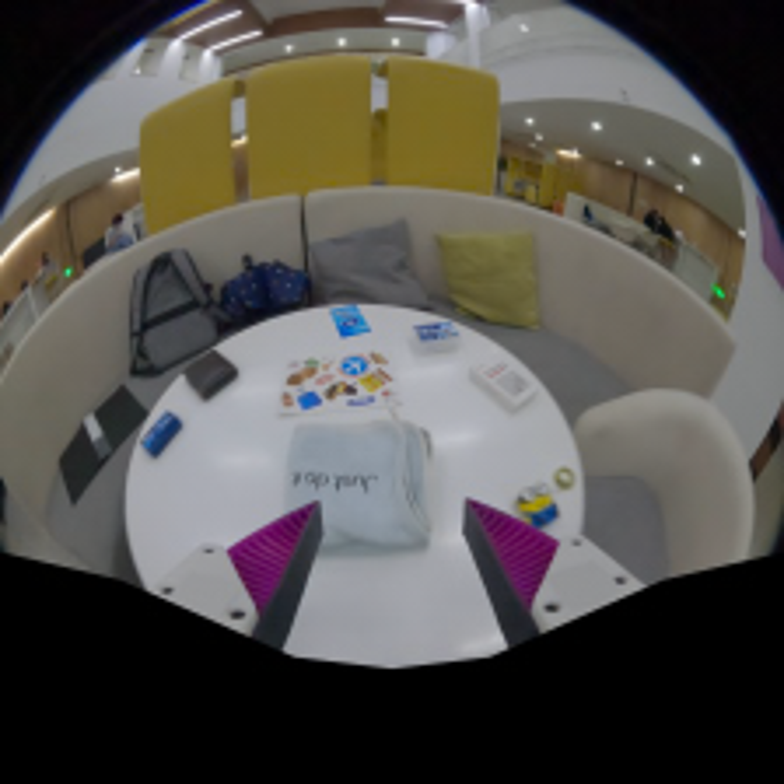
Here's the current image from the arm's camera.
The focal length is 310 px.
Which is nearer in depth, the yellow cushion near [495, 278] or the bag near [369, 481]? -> bag
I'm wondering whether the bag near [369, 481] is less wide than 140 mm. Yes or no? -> no
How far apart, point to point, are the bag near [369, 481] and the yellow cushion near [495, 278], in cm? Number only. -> 101.5
